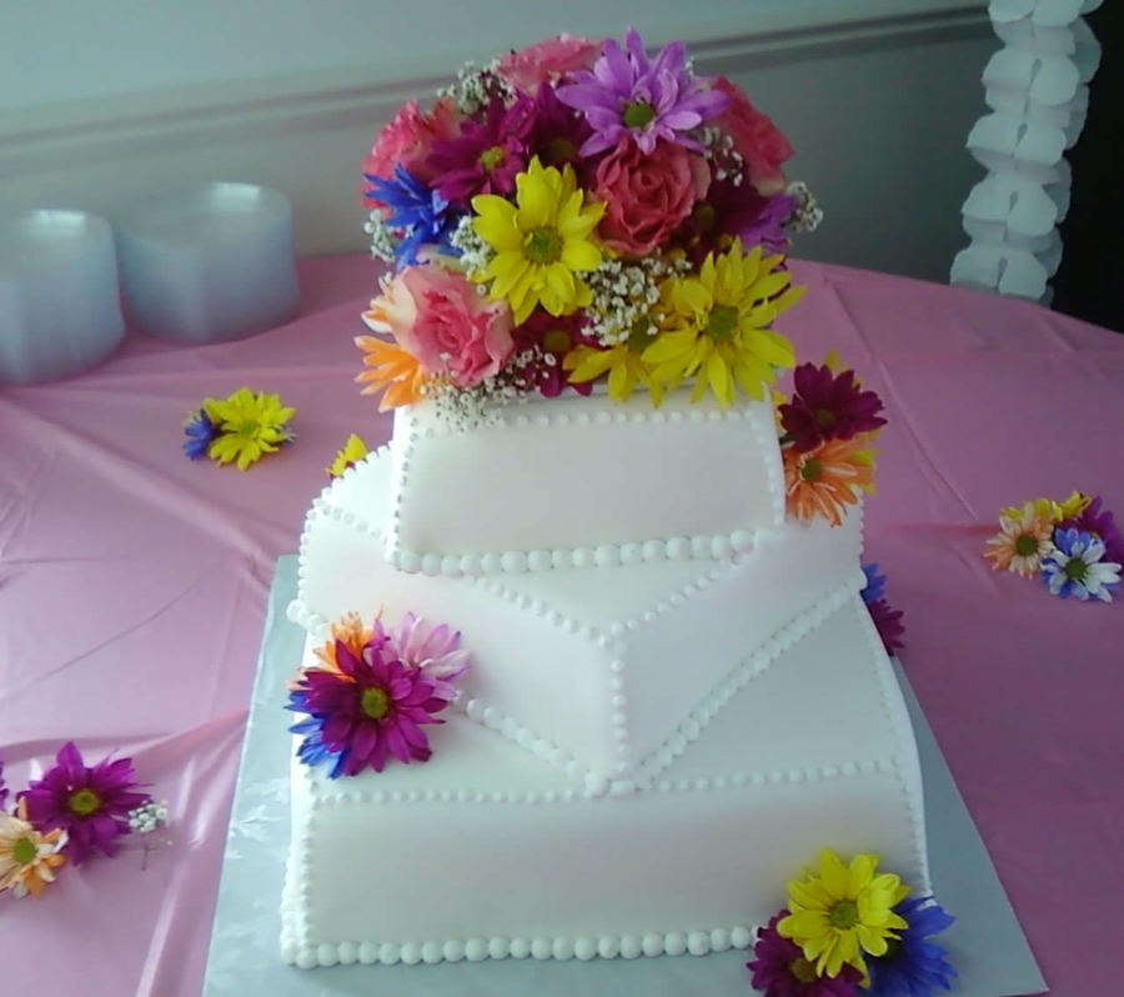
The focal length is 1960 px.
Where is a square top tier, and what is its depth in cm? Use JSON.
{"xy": [581, 484], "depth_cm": 83.3}
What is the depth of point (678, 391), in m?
0.839
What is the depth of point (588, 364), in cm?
81.0
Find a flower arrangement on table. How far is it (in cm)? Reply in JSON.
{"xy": [581, 233], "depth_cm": 77.8}
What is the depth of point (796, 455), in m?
0.884
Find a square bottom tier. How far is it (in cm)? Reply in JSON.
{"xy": [611, 847], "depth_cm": 85.5}
